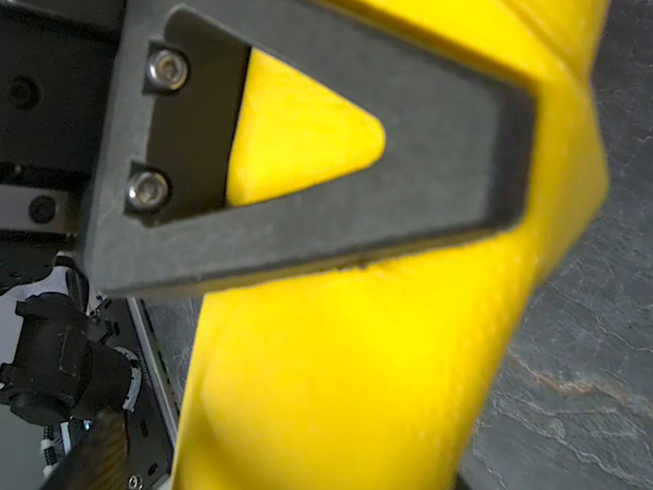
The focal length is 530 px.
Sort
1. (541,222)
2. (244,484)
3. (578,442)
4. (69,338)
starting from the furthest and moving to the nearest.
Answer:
(69,338)
(578,442)
(244,484)
(541,222)

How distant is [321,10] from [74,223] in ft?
0.24

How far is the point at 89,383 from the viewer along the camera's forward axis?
1.497ft

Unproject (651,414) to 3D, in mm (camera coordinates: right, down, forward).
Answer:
(179, 84, 353)

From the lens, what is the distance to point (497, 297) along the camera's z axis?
65 millimetres

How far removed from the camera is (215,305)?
99 millimetres

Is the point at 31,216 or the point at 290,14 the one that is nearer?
the point at 290,14

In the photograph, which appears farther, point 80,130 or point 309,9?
point 80,130

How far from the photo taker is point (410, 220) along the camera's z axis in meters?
0.07

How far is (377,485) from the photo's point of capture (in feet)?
0.25

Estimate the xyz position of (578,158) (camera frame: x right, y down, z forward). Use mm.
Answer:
(27, -9, 62)

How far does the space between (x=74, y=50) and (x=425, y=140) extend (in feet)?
0.25

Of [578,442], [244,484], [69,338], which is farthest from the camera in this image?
[69,338]

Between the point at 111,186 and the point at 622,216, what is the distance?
14.88 inches

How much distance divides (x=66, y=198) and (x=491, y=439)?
33.7 centimetres

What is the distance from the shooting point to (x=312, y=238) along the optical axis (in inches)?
2.91

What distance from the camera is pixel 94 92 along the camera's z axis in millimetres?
102

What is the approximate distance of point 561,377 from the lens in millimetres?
378

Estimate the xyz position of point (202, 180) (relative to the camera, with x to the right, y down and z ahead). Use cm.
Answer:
(-2.4, -1.2, 10.0)

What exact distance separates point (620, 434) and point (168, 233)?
341 millimetres

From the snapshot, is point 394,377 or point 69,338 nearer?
point 394,377

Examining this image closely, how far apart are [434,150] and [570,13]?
2.2 cm

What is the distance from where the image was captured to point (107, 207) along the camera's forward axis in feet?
0.32
